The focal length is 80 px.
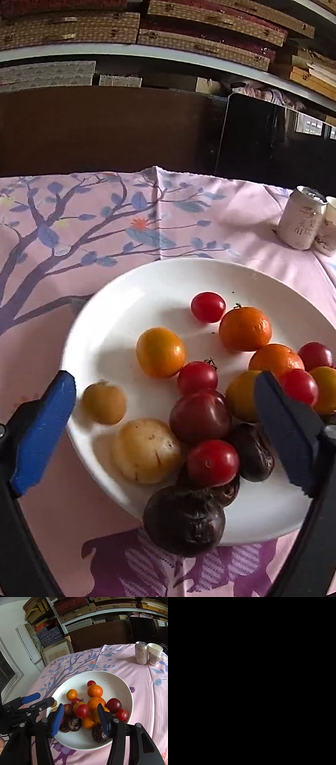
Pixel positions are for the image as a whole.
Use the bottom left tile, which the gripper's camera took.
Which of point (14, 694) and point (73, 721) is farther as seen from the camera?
point (14, 694)

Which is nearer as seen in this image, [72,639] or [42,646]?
[72,639]

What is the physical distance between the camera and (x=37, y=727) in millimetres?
58

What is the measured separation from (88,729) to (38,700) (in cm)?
28.1

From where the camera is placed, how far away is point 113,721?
0.239ft

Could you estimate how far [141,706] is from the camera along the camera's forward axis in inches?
6.58

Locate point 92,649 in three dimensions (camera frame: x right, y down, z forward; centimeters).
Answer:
(6.4, -22.9, 53.5)

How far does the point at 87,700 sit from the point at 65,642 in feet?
3.533

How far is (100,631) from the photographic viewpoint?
0.876 metres

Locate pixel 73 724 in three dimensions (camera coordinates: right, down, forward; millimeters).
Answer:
(-24, 102, 164)

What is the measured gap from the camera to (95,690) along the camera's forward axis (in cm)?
20.9

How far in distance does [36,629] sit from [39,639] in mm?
233

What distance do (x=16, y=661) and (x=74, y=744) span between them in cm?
138.6

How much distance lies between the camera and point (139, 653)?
0.833ft

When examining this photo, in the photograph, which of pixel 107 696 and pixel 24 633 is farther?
pixel 24 633

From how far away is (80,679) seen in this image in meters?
0.298

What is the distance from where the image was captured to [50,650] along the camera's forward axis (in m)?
1.214
